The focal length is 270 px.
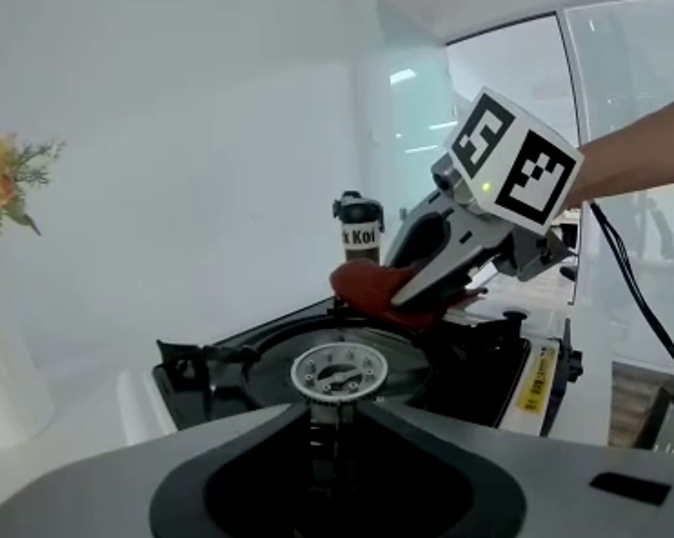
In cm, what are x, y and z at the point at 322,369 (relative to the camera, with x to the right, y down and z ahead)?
(-1.0, 7.2, 18.8)

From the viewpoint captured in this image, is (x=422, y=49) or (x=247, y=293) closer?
(x=247, y=293)

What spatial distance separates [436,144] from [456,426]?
74.90 inches

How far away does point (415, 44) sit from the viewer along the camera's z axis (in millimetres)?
1425

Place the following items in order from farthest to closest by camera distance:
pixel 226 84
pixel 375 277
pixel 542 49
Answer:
pixel 542 49 → pixel 226 84 → pixel 375 277

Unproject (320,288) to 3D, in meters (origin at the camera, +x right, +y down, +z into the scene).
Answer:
(-0.075, 0.088, 1.245)

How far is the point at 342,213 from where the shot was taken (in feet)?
1.782

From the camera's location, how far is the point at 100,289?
68.9cm

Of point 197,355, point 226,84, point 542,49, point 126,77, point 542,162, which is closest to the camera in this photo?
point 542,162

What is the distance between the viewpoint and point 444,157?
216mm

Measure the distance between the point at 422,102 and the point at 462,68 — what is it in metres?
0.801

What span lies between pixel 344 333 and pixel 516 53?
2500mm

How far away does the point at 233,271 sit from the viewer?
0.976 m

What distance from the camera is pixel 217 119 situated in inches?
33.52

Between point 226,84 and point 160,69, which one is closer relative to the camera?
point 160,69

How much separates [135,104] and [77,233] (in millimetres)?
442

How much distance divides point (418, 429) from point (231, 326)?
1026 millimetres

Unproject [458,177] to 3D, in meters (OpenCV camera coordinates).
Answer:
(0.099, -0.074, 0.207)

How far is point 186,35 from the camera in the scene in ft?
2.345

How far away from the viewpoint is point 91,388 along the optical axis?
0.938ft

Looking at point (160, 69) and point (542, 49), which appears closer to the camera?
point (160, 69)

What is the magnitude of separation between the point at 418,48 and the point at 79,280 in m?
2.116

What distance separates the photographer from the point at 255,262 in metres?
1.027
